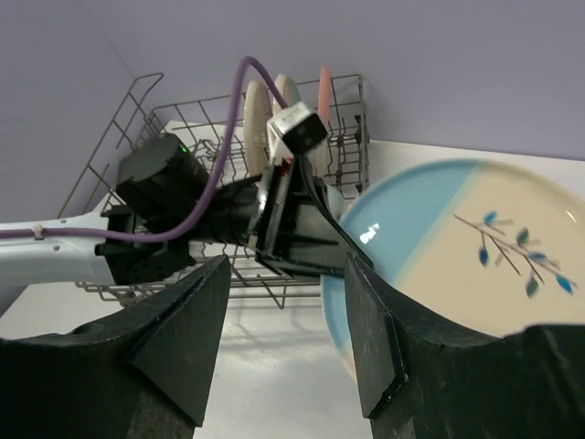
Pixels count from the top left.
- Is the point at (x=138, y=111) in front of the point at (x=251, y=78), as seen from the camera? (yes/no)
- No.
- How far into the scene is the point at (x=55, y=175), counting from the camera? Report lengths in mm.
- Approx. 876 mm.
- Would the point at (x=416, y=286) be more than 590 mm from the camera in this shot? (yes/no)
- No.
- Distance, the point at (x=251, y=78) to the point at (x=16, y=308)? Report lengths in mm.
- Approx. 743 mm.
